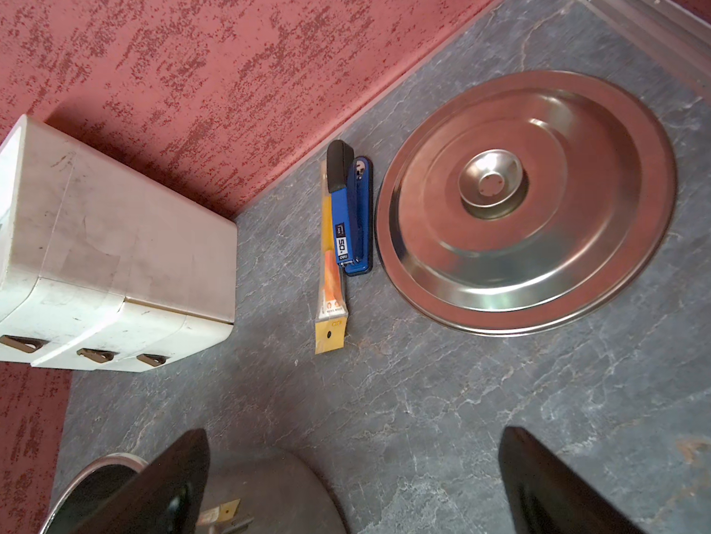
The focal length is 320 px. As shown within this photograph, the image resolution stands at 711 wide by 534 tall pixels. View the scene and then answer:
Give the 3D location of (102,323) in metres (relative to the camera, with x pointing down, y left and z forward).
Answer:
(0.061, 0.297, 0.366)

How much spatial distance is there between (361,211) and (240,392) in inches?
11.00

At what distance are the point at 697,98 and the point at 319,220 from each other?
38.2cm

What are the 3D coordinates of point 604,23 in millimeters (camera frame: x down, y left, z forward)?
(-223, -245, 317)

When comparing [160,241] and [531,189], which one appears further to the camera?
[160,241]

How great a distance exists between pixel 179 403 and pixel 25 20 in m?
0.471

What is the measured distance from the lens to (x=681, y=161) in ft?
0.831

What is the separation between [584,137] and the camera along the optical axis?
284 millimetres

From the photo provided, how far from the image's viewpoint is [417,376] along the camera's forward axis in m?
0.313

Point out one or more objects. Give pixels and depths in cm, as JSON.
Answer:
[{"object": "orange-yellow wrapped stick", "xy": [329, 265], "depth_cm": 38.8}, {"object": "blue stapler", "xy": [355, 214], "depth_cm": 37.2}, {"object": "flat steel lid", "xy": [525, 200], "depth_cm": 29.1}]

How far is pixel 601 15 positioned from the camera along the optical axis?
0.323m

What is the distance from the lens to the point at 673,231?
0.798 feet

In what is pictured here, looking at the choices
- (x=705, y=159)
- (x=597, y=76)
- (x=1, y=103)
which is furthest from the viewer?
(x=1, y=103)

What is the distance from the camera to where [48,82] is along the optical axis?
35.9 cm

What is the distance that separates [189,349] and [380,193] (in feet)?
1.195

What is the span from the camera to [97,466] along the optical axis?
0.260 meters

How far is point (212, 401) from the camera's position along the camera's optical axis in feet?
1.490

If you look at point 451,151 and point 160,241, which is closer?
point 451,151
